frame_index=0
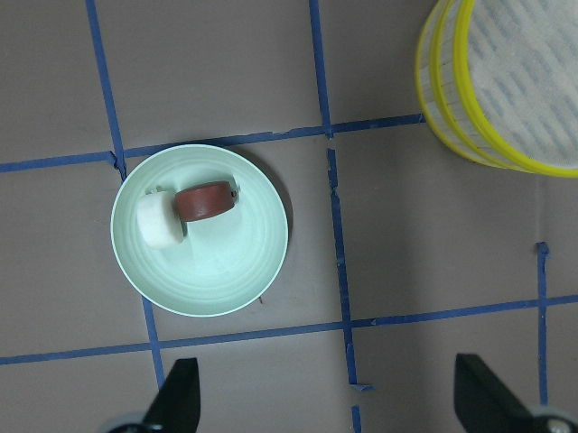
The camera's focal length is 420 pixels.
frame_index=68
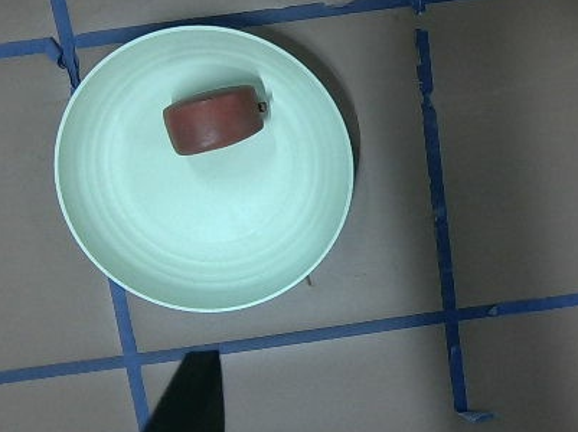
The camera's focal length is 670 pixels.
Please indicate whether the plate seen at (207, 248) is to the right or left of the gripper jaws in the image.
left
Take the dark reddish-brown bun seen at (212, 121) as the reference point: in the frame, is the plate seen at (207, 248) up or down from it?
down
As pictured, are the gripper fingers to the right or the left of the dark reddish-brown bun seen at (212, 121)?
right
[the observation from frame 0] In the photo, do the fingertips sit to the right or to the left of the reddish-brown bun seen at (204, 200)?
right
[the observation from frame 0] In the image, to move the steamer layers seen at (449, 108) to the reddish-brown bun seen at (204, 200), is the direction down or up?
down
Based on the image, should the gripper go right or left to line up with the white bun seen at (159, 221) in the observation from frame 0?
left
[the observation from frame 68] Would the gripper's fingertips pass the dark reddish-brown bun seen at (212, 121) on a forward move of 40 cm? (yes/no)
Yes
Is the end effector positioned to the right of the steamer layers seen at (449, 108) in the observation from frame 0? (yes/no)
No
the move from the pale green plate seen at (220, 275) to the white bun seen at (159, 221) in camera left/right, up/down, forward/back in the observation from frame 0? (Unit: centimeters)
5.8 to the left, 6.6 up and 5.1 back
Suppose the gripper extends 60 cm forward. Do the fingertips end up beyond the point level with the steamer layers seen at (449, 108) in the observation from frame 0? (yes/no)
Yes
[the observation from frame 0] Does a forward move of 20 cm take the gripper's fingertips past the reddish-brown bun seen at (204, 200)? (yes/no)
No
